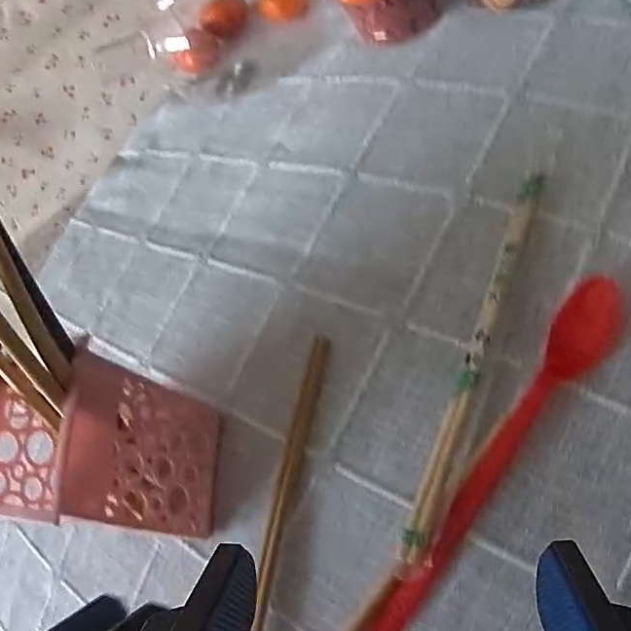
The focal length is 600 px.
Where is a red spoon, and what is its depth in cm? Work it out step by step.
Position in the image: (587, 325)
Edge pixels: (408, 623), (614, 281)
Size in the image = sqrt((614 - 408)^2 + (623 - 281)^2) = 399 px
Actual size ≈ 16.6 cm
Depth = focal length * actual size / size in the image = 600 * 16.6 / 399 = 25.0 cm
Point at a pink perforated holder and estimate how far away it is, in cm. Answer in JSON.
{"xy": [132, 453], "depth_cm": 24.2}
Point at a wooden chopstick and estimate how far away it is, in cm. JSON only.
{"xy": [311, 382], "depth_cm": 28.6}
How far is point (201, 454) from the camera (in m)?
0.287
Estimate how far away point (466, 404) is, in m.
0.252
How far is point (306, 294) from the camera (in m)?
0.305
